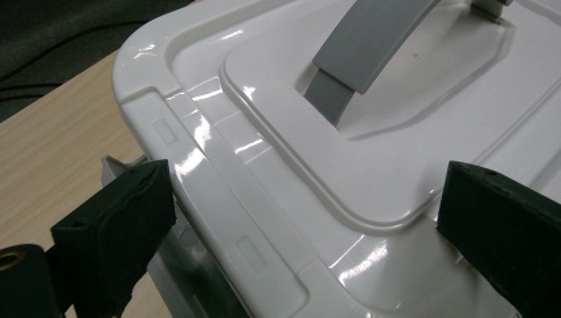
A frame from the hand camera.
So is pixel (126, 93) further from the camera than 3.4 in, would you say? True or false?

True.

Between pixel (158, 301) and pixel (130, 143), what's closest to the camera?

Pixel (158, 301).

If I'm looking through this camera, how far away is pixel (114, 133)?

Approx. 10.2 in.

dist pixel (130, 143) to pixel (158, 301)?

Approx. 5.4 in.

